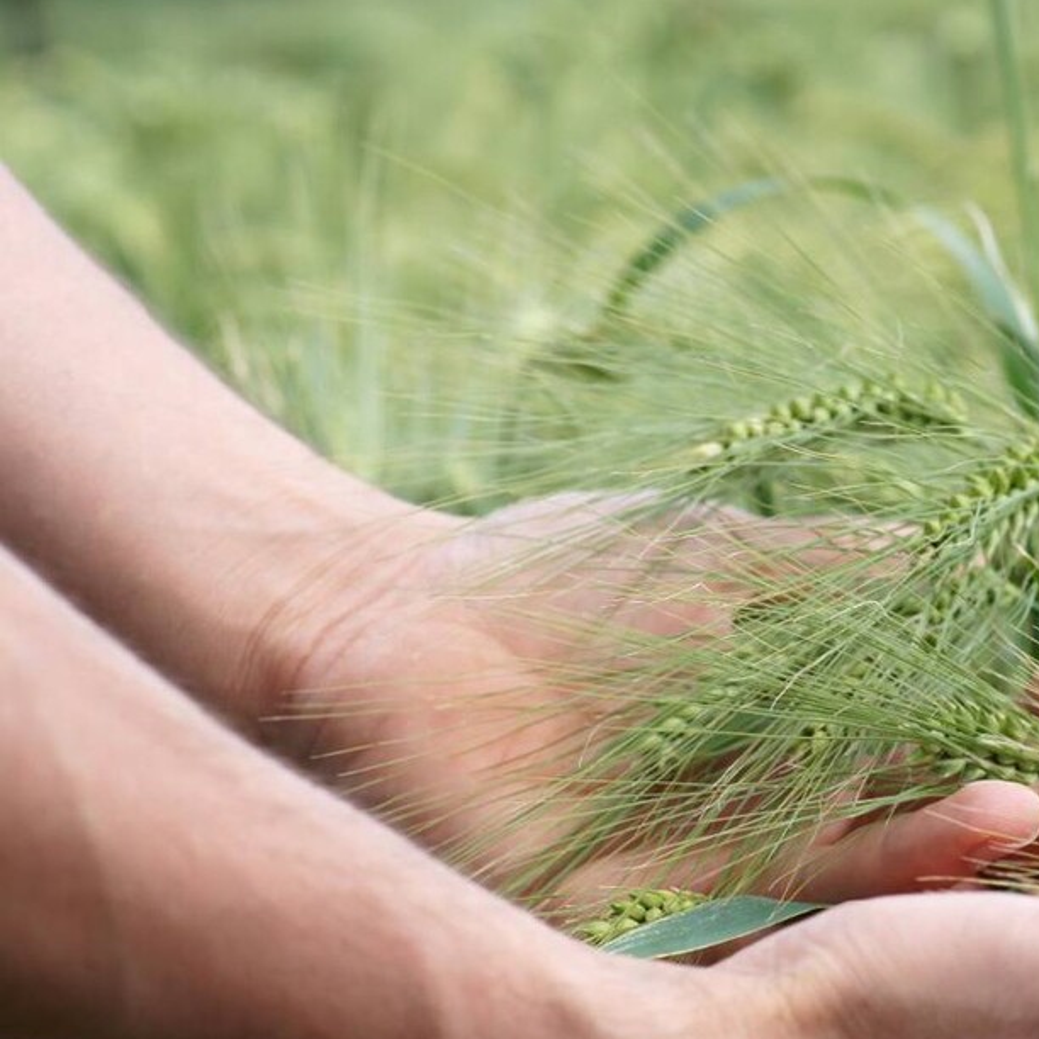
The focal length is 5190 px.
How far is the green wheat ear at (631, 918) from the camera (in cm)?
105.5
